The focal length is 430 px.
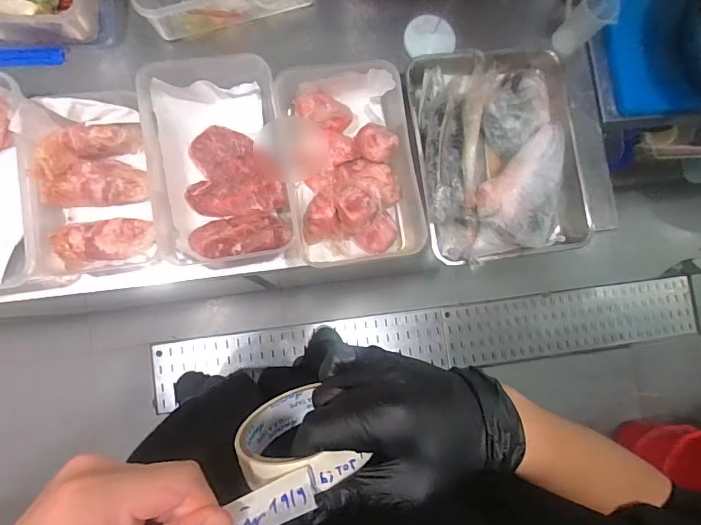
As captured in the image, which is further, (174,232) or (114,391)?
(114,391)

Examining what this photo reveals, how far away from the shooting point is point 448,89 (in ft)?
1.876

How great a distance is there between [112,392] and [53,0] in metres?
1.116

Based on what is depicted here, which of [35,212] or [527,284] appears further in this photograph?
[527,284]

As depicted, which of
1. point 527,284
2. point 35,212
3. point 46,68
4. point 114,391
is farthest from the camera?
point 527,284

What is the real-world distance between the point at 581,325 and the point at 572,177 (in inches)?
43.82

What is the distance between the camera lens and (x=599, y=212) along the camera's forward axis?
0.655m

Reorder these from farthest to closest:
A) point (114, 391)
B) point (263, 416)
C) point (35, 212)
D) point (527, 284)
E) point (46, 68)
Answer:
1. point (527, 284)
2. point (114, 391)
3. point (46, 68)
4. point (35, 212)
5. point (263, 416)

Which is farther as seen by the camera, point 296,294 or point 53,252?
point 296,294

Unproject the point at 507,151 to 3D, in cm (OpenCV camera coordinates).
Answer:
(22.0, -15.5, 60.1)

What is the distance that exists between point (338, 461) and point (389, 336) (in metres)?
1.196

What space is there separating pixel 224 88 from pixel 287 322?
0.887m

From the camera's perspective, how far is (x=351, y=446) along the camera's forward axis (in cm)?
23.3

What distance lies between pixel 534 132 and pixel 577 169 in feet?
0.272

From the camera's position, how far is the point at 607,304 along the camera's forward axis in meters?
1.536

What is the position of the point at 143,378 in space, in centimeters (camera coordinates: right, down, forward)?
(-63.1, 35.5, 131.2)

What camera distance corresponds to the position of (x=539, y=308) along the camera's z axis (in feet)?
5.065

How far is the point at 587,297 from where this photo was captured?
1.545 metres

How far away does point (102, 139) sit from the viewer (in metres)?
0.534

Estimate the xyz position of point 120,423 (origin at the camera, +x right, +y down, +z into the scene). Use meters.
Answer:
(-0.703, 0.493, 1.309)

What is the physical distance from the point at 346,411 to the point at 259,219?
37.8cm

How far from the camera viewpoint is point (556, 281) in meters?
1.842

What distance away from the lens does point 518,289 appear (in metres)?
1.944
